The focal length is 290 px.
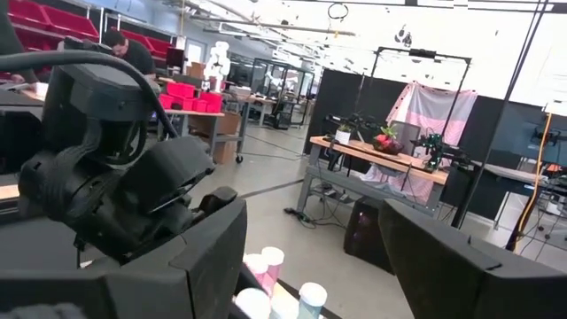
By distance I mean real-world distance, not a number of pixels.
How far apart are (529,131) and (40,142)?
11.269ft

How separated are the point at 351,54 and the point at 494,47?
1.977 m

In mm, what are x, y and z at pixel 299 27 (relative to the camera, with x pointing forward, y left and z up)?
(5017, -266, 2358)

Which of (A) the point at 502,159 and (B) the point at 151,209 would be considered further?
(A) the point at 502,159

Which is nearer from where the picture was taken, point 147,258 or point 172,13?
point 147,258

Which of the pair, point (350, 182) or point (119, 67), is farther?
point (350, 182)

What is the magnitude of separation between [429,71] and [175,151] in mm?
4010

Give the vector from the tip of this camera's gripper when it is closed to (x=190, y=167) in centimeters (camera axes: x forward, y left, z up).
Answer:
(9.0, 7.6, 1.4)

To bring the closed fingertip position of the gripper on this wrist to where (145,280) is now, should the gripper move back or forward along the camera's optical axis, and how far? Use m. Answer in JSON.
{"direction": "back", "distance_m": 0.066}

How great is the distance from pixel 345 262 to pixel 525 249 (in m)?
2.279

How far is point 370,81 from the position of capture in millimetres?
3719

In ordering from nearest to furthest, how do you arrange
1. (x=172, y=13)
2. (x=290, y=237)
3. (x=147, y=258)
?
1. (x=147, y=258)
2. (x=290, y=237)
3. (x=172, y=13)

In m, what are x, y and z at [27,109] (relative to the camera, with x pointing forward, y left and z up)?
(0.223, 0.203, 0.041)

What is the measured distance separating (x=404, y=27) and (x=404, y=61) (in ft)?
2.851

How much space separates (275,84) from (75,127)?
5.502 metres

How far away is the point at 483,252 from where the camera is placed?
0.064m

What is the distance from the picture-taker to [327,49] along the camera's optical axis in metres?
4.975

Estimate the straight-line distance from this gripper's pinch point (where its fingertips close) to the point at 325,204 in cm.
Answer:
312.7

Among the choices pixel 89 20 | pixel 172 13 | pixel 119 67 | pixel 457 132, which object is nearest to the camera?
pixel 119 67

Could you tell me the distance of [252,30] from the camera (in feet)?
17.381

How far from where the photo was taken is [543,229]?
3.408m

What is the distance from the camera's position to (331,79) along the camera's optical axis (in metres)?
4.138

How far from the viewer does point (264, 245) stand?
2.284m

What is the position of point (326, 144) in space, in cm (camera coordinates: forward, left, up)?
(258.1, -37.5, 14.8)

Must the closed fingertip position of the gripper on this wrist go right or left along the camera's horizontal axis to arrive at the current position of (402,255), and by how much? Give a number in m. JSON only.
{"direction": "right", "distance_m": 0.026}

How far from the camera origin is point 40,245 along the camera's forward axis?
0.546 meters

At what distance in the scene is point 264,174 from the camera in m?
3.969
